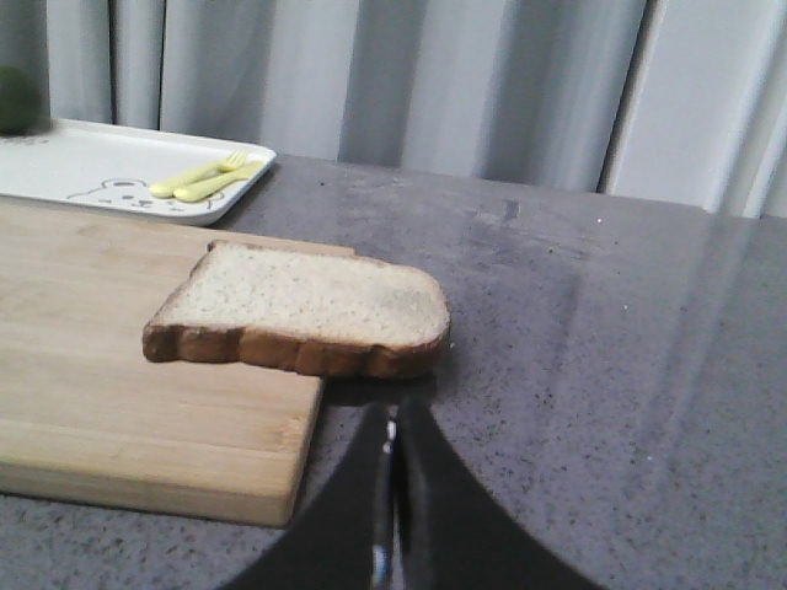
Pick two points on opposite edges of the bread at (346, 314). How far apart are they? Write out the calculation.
True size ≈ 13.6 cm
Endpoints: (167, 299), (449, 324)
Apparent size = sqrt((449 - 167)^2 + (324 - 299)^2) = 283 px
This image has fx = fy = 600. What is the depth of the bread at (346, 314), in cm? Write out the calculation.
Distance from the camera = focal length * true size / apparent size = 600 * 13.6 / 283 = 28.8 cm
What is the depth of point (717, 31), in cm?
65.8
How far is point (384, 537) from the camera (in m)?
0.072
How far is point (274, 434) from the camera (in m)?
0.232
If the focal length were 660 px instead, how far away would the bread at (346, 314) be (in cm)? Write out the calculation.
Distance from the camera = focal length * true size / apparent size = 660 * 13.6 / 283 = 31.7 cm
